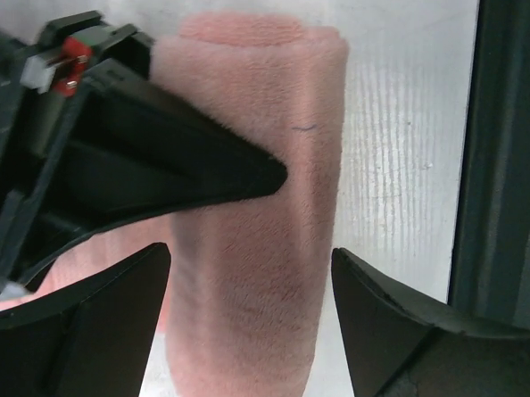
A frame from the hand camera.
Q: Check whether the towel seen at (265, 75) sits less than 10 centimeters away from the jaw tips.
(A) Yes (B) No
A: (A) Yes
